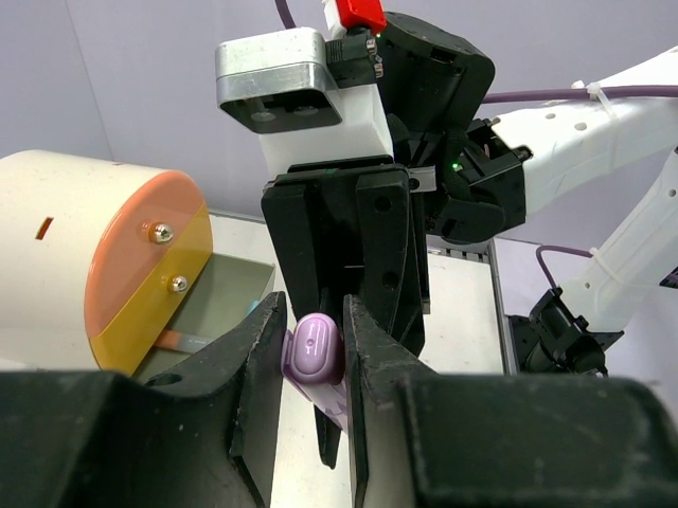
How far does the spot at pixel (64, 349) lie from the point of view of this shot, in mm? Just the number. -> 377
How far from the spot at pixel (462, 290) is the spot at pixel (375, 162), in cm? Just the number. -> 53.9
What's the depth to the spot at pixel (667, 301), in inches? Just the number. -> 27.3
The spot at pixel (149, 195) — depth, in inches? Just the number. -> 15.5
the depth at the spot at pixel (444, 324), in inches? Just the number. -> 24.4
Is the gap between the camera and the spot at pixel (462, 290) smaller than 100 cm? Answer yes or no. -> Yes.
